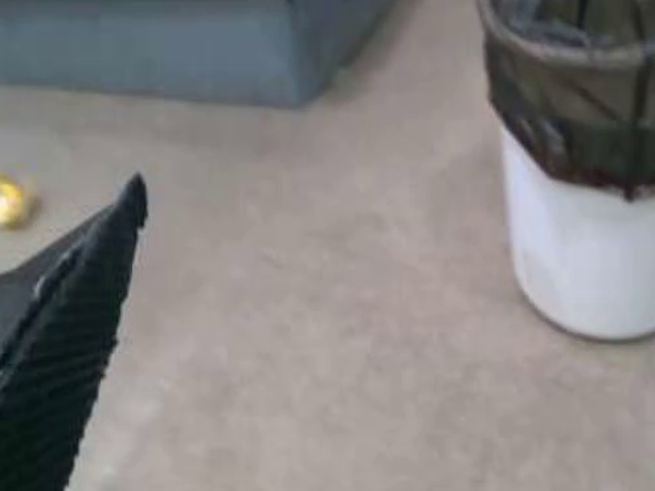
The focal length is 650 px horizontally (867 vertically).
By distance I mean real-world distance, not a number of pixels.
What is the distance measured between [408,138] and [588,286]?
0.445 meters

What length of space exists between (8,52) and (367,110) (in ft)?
2.802

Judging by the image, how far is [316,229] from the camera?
88.9cm

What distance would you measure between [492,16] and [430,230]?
283mm

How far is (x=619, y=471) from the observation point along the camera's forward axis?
1.830 feet

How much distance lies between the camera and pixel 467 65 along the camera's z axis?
1165 mm

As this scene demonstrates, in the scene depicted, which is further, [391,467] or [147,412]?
[147,412]

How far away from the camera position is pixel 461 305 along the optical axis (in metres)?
0.742

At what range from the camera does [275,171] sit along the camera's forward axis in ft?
3.336

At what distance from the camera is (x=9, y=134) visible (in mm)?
1311

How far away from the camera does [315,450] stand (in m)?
0.635

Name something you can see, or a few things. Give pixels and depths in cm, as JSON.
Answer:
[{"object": "bin", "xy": [621, 121], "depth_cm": 54.2}]

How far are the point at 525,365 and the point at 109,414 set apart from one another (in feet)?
1.455

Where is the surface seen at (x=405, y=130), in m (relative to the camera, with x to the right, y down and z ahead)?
(0.127, -0.138, 1.047)

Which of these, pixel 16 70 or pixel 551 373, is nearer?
pixel 551 373

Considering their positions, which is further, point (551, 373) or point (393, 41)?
point (393, 41)

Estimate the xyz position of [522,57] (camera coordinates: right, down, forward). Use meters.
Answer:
(0.173, -0.125, 0.568)

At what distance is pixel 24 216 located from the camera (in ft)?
3.476
